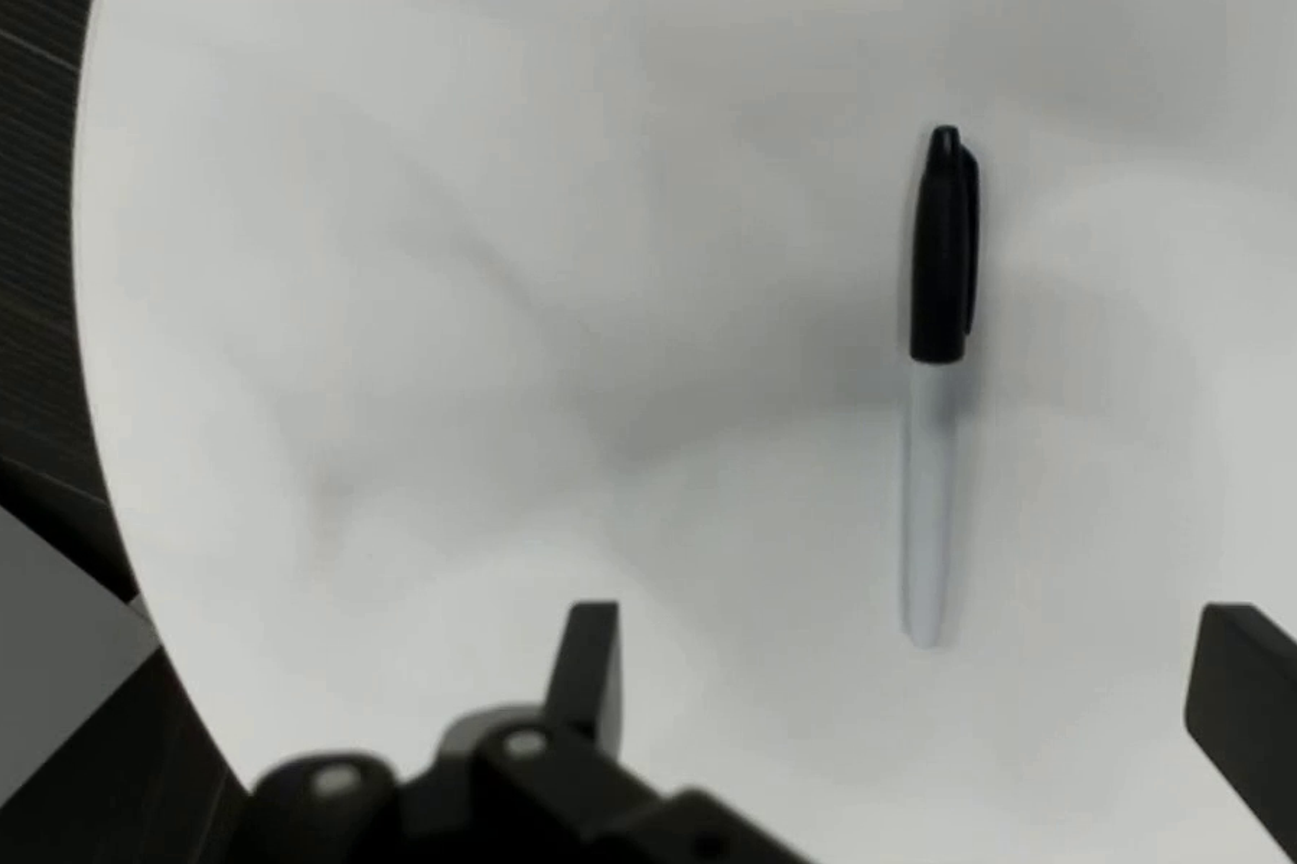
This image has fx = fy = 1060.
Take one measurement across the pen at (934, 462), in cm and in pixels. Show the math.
Actual size ≈ 14.4 cm
Endpoints: (925, 647), (951, 127)
Size in pixels = √((951 − 925)² + (647 − 127)²) = 521 px
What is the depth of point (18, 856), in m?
1.465
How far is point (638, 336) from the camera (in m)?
0.284
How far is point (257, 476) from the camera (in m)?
0.318
